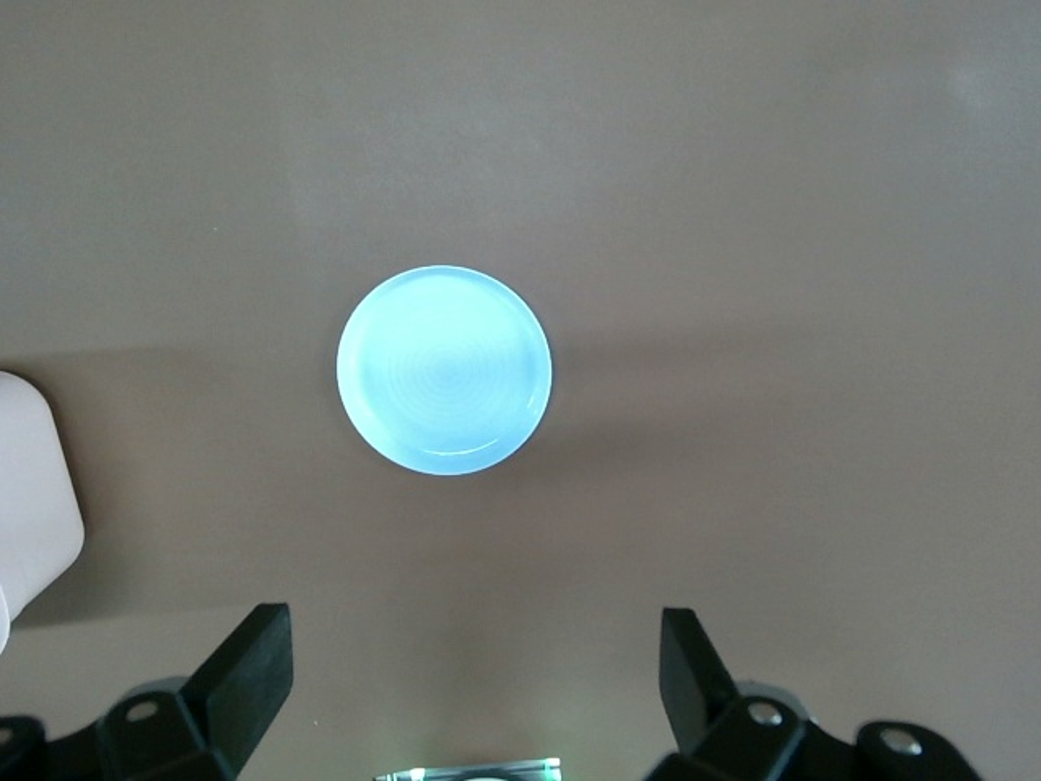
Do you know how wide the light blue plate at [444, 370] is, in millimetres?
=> 186 millimetres.
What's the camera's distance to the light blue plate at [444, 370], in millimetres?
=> 556 millimetres.
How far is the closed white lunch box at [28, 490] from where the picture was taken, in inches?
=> 19.8 inches.
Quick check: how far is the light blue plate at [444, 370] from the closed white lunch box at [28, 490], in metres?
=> 0.349 metres.
